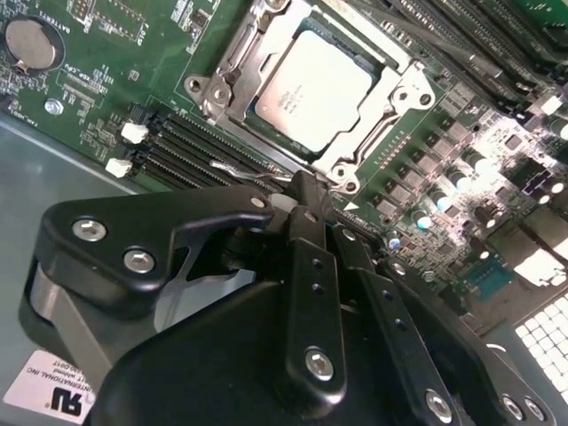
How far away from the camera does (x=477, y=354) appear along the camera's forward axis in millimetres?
90

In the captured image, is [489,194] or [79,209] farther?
[489,194]

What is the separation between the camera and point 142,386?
0.174 ft

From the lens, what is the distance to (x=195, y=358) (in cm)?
6.1

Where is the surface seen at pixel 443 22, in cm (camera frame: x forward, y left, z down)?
(15.0, -6.9, -8.1)

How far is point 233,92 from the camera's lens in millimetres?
161

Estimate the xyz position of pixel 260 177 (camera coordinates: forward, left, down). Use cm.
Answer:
(18.7, 1.2, -1.8)

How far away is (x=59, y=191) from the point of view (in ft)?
0.53

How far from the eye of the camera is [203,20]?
15.2cm

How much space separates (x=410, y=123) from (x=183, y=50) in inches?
4.49

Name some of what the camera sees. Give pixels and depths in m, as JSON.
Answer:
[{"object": "cpu", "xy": [306, 89], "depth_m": 0.159}]

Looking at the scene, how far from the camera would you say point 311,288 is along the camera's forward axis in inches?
3.23

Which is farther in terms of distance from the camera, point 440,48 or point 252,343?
point 440,48

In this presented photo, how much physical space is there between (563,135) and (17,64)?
261mm

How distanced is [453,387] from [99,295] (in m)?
0.09

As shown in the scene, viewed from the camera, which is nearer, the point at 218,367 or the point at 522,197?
the point at 218,367

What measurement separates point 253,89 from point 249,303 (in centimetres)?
11.1

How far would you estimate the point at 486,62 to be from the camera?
6.14 inches
